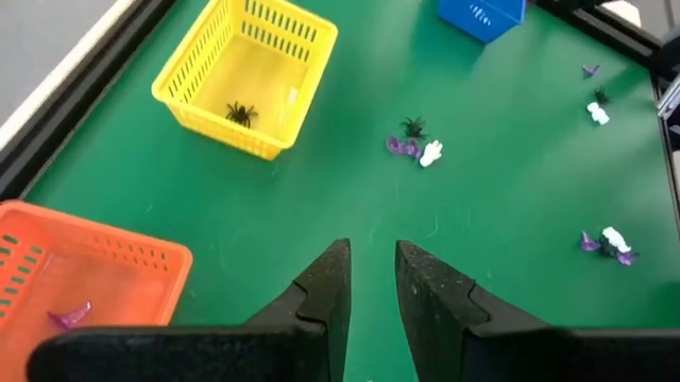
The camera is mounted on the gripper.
Q: How much further along its pointing direction must the tool tip go to reach the level of the black spider at [244, 113]? (Unit: inches) Roughly is fine.
A: Around 9 inches.
Q: What's the z-distance of the orange basket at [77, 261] from the camera? (Unit: inches) Roughly is fine.
A: Around 10 inches.
Q: Need the vertical delta between the gripper's pointing axis and the orange basket in tool coordinates. (Unit: inches) Roughly is fine.
A: Down by 3 inches.
Q: Tell me if the tool tip is pointed at the black spider at [244, 113] with no more than 2 inches of miss. Answer yes or no.
A: No.
Q: Horizontal alignment with the orange basket requires moving which way, left or right?
A: Left.
